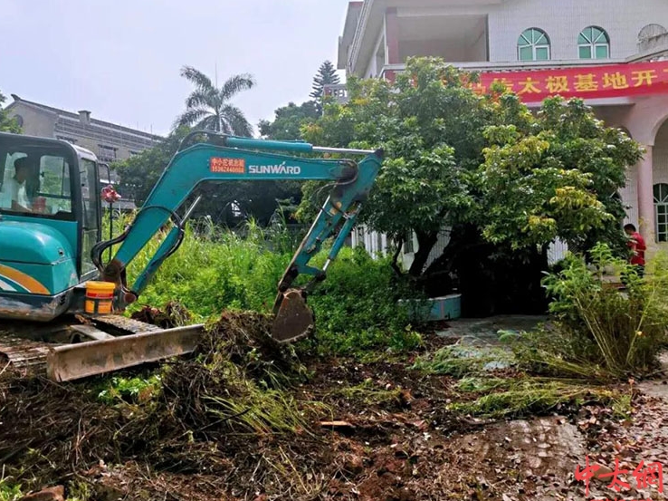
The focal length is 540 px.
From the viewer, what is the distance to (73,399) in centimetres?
399

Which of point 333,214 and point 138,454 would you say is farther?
point 333,214

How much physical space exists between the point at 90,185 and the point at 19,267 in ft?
4.74

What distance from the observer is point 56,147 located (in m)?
5.14

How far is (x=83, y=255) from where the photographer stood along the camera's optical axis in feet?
17.8

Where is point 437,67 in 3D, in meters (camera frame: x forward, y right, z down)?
(9.70, 1.85, -3.28)

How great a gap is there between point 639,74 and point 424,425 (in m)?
13.0

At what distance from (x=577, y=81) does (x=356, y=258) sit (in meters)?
7.46

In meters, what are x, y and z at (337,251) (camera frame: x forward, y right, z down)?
(6.39, 0.04, 0.01)

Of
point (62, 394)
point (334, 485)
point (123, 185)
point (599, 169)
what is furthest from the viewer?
point (123, 185)

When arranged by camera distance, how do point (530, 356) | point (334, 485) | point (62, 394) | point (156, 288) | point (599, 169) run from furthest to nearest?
point (156, 288) > point (599, 169) > point (530, 356) > point (62, 394) > point (334, 485)

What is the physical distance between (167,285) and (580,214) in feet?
23.5

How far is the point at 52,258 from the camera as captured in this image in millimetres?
4692

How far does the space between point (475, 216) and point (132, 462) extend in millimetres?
6160

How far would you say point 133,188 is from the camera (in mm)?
27357

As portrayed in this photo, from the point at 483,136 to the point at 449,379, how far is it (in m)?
4.43

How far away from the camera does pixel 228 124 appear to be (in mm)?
29110

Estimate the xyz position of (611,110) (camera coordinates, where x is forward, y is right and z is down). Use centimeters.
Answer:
(1479, 754, -381)

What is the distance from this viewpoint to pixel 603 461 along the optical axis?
368 centimetres

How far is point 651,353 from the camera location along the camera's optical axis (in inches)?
217

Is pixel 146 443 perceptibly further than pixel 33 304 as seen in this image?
No

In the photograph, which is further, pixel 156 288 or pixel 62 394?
pixel 156 288

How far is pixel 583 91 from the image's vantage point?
1394 cm
